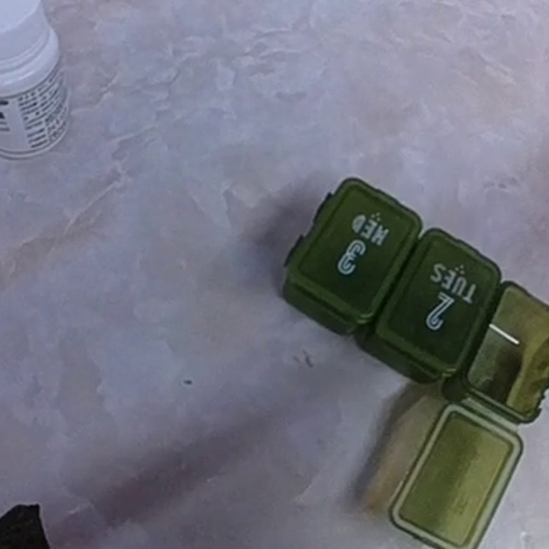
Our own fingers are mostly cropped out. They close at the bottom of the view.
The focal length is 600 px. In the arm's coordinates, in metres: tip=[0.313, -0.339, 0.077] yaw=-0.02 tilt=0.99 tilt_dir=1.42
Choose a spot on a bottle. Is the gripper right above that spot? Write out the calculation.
Bottle: at (9, 46)
Spot straight below the gripper: (258, 547)
Error right in the picture ≈ -0.082 m
Error up in the picture ≈ 0.126 m
Picture right, in the arm's axes = (cos(yaw), sin(yaw)) = (cos(-0.02), sin(-0.02)) = (1.000, -0.020)
Picture up, in the arm's axes = (-sin(yaw), cos(yaw)) = (0.020, 1.000)
Move = error right × picture right + error up × picture up = -0.082 × (1.000, -0.020) + 0.126 × (0.020, 1.000) = (-0.079, 0.128) m
Target = tip + move = (0.313, -0.339) + (-0.079, 0.128) = (0.234, -0.211) m
Distance to move = √((-0.079)² + 0.128²) = 0.150 m
Lined up (within 0.02 m)? 0.150 ≥ 0.02, so no
